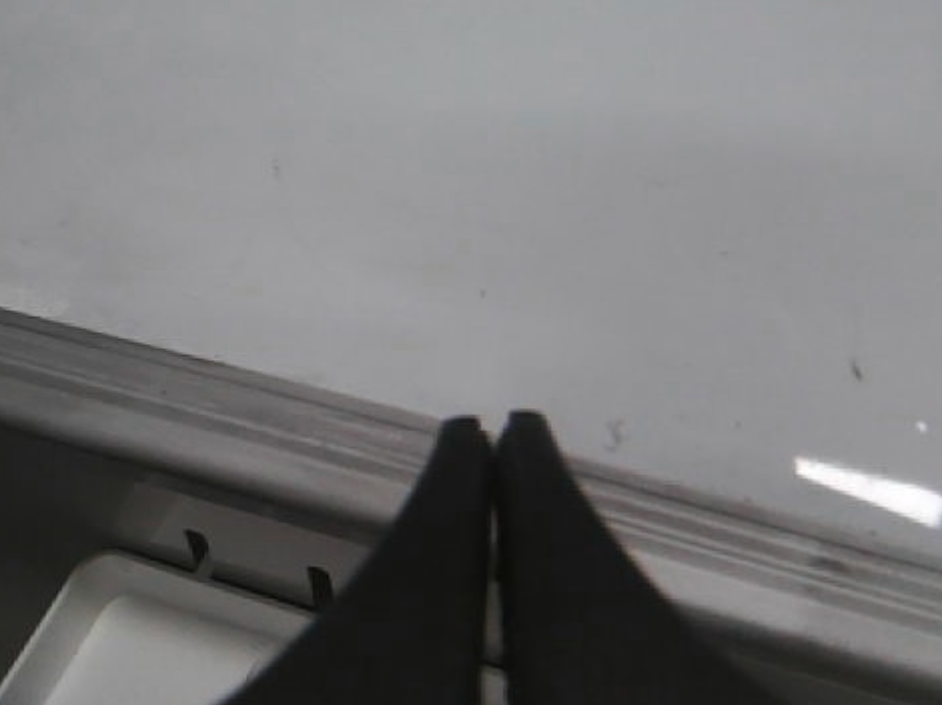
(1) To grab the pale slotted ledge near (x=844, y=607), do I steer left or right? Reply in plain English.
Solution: Relative to my fingers, the pale slotted ledge near (x=844, y=607) is on my right.
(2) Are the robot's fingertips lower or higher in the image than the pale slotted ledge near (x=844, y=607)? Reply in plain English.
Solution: In the image, the robot's fingertips appear higher than the pale slotted ledge near (x=844, y=607).
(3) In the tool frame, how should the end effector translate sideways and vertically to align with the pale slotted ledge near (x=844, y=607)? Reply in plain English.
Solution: To center the pale slotted ledge near (x=844, y=607) on the tool axis, the gripper moves 52 mm to the right and 35 mm down.
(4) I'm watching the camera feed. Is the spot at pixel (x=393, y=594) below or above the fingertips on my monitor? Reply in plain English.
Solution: The spot at pixel (x=393, y=594) appears below the fingertips in the picture.
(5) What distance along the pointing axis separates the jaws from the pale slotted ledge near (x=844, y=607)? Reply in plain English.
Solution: Projected onto the approach axis, the distance from the fingertips to the pale slotted ledge near (x=844, y=607) comes to 18 mm.
